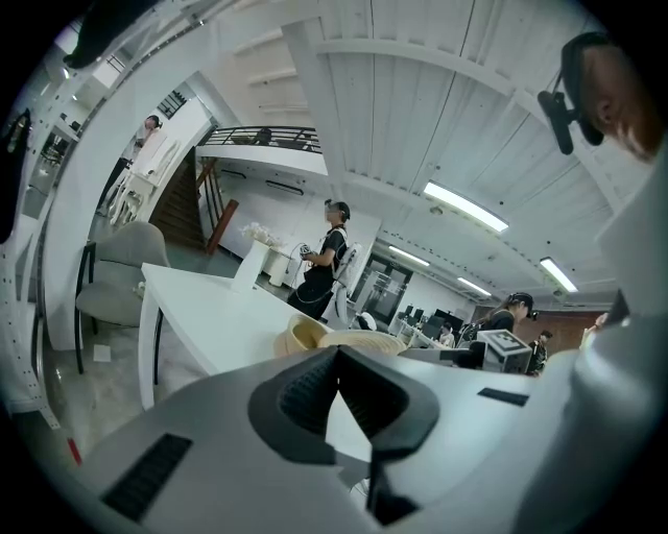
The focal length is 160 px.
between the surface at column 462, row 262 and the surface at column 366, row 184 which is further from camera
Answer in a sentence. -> Between the surface at column 462, row 262 and the surface at column 366, row 184, the object deeper in the scene is the surface at column 462, row 262.
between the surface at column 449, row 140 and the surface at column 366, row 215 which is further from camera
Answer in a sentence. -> Between the surface at column 449, row 140 and the surface at column 366, row 215, the object deeper in the scene is the surface at column 366, row 215.
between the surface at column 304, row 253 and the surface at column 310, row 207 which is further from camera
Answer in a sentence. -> Between the surface at column 304, row 253 and the surface at column 310, row 207, the object deeper in the scene is the surface at column 310, row 207.
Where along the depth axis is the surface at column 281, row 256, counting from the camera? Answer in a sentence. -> From the lens, the surface at column 281, row 256 is about 3.31 m away.
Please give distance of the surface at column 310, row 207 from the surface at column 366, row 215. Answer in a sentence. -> The surface at column 366, row 215 lies at a distance from the surface at column 310, row 207 of about 1.43 m.
